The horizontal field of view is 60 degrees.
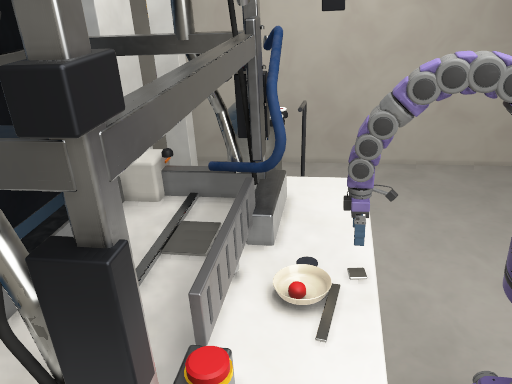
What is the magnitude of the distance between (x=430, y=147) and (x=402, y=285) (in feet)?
6.491

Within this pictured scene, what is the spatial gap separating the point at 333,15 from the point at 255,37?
104.21 inches

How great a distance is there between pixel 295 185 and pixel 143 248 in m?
0.748

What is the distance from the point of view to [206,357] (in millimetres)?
910

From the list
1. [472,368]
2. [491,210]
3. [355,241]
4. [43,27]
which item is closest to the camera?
[43,27]

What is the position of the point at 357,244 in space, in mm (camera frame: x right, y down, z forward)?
(289, 150, 1272)

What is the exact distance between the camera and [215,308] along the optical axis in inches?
42.84

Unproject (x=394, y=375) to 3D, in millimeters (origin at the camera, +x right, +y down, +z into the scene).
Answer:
(632, 837, 2035)

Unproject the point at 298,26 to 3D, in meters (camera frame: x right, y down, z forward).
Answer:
(0.373, -1.453, 3.916)

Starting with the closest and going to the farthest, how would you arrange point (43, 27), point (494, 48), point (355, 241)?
point (43, 27)
point (355, 241)
point (494, 48)

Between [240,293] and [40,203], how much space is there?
0.782m

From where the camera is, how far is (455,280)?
263.5 cm

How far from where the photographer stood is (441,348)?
2166mm

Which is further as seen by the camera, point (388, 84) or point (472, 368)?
point (388, 84)

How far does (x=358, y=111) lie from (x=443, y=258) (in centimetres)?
176.5

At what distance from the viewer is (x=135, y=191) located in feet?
6.292

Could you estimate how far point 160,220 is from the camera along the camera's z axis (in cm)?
176.9

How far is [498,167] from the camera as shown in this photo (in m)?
4.094

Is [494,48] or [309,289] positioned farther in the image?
[494,48]

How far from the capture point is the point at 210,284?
1.039 metres

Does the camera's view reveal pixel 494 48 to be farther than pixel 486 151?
No

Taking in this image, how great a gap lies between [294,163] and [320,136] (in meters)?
0.373

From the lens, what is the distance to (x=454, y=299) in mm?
2484
